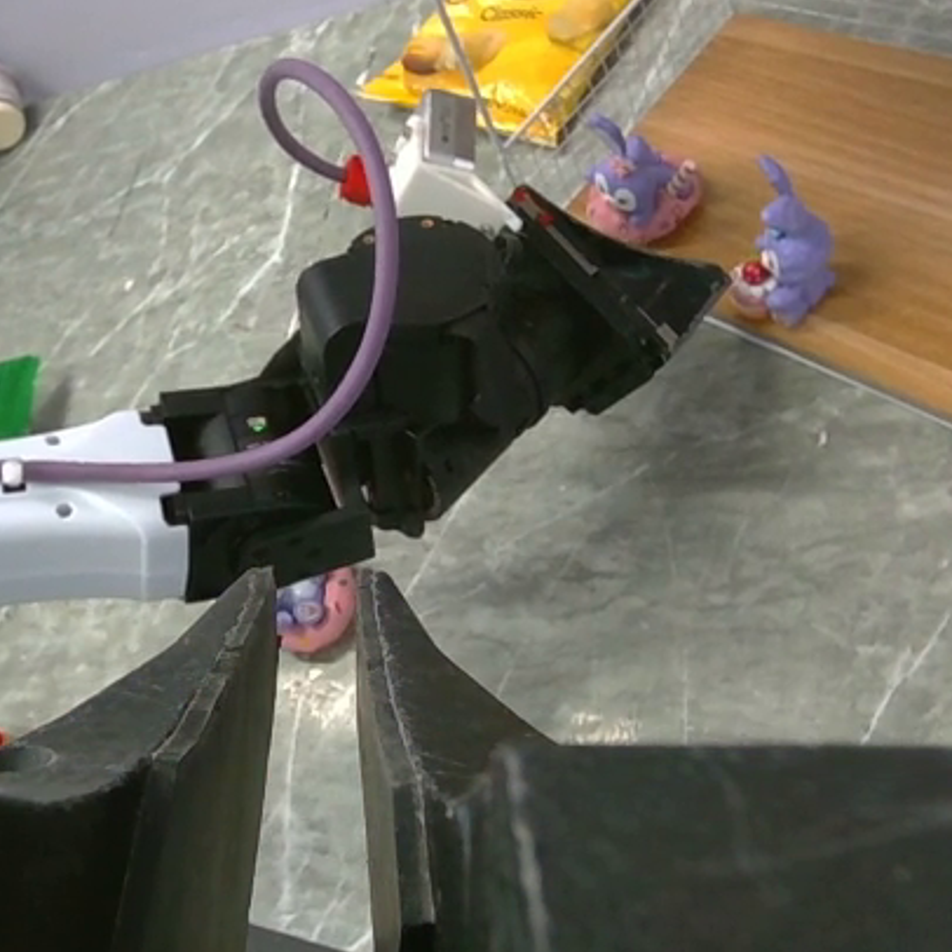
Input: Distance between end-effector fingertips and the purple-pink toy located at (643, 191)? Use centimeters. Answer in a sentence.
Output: It measures 41.7 cm.
